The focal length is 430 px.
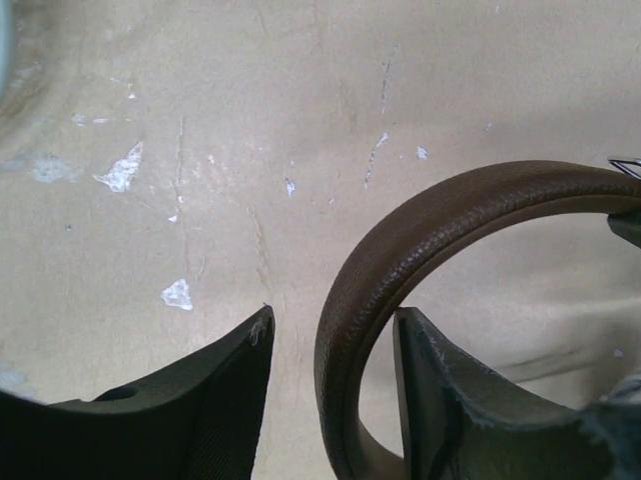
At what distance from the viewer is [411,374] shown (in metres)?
0.119

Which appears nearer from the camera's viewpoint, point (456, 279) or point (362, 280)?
point (362, 280)

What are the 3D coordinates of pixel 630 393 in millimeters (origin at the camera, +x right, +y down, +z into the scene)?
(178, 89, 227)

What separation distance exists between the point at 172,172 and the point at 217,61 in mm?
61

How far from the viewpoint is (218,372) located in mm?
89

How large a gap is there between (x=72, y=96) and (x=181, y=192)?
0.231 ft

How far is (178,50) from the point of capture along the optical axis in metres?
0.223

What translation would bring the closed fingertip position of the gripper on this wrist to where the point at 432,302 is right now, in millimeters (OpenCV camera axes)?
(54, 9, 87)

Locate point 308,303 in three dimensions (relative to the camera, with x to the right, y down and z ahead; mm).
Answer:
(-6, 35, 239)

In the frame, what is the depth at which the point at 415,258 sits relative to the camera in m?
0.107

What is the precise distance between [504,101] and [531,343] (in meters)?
0.136

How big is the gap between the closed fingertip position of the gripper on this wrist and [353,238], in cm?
8.9

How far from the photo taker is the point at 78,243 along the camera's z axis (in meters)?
0.241

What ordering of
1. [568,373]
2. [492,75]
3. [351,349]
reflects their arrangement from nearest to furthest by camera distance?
[351,349] → [492,75] → [568,373]

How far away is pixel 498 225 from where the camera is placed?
0.347 feet

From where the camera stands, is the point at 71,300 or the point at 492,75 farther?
the point at 71,300

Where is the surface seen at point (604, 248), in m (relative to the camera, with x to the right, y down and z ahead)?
(0.159, 0.005, 0.224)

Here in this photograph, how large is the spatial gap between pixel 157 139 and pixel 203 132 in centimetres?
2.4

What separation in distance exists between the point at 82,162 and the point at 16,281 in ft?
0.246

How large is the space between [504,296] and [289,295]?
12.0 cm

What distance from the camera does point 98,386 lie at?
0.832 feet

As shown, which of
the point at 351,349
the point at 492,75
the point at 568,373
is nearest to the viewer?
the point at 351,349

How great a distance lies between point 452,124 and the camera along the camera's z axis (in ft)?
0.720

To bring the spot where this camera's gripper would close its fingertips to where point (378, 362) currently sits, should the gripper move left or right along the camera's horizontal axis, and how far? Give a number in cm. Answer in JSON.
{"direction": "right", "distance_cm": 2.5}

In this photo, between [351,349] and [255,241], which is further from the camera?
[255,241]

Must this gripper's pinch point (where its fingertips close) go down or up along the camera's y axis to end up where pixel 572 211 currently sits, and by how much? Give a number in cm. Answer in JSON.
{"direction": "up", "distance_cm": 3.4}

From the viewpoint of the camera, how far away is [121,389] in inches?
3.26
